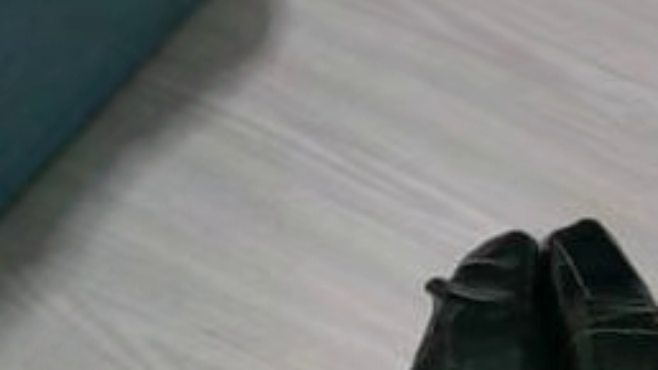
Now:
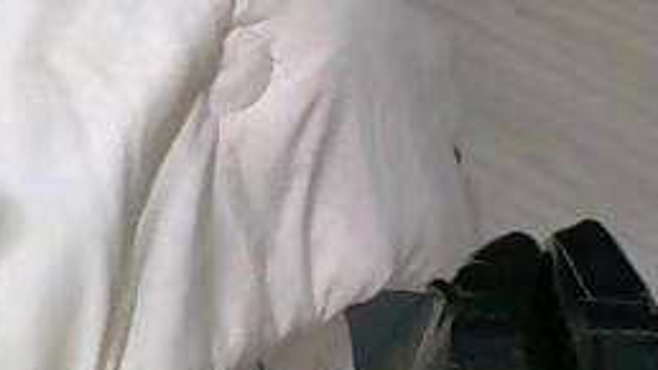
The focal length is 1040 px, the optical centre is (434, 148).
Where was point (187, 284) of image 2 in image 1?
out of view
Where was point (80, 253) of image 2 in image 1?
out of view
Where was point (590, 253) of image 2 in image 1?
on the gripper
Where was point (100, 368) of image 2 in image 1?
out of view
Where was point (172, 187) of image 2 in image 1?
out of view
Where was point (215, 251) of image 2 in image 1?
out of view
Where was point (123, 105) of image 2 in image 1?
out of view
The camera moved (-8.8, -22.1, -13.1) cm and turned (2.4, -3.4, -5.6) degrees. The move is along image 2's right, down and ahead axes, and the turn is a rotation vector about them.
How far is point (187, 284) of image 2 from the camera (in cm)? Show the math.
Match in image 1: out of view, so can't triangulate
Depth by eye ≈ 39.3 cm
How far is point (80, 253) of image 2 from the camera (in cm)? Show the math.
Match in image 1: out of view, so can't triangulate
Depth by eye ≈ 35.9 cm
